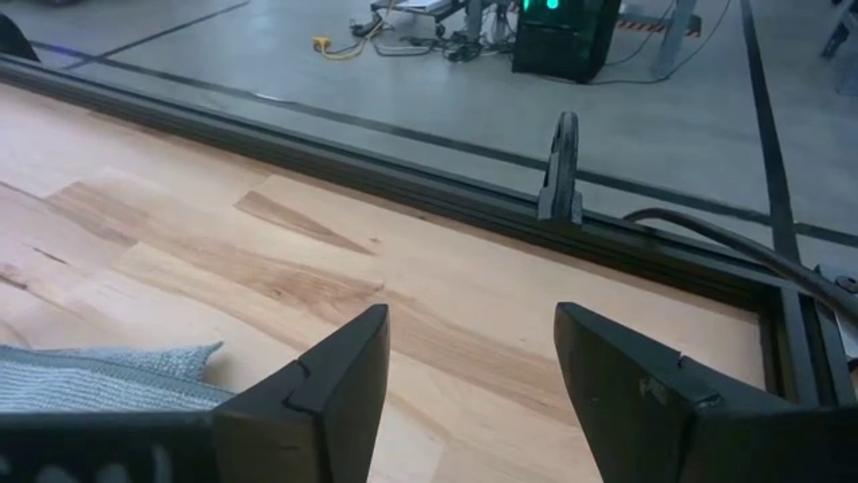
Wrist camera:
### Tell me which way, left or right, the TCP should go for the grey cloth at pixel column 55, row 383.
Left.

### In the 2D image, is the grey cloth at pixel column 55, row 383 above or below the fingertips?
Below.

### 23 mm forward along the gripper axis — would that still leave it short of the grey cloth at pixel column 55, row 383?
Yes.

